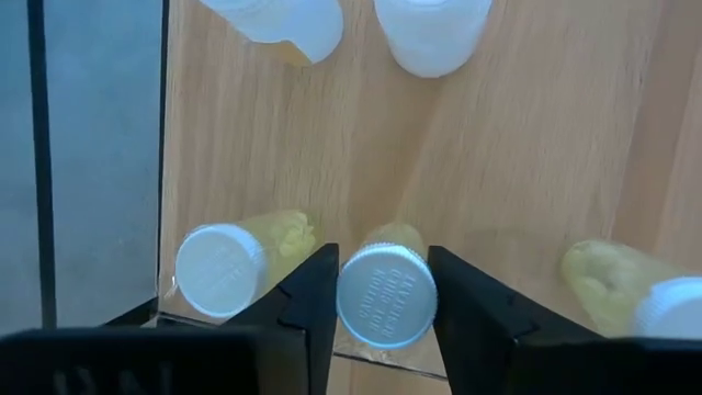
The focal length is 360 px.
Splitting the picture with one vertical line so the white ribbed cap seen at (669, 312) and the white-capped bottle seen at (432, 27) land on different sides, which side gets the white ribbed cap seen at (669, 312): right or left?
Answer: right
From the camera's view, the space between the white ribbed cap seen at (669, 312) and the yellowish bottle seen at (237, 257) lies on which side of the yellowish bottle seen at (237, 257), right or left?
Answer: right
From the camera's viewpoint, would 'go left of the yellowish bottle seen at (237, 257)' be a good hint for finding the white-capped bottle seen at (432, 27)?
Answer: no
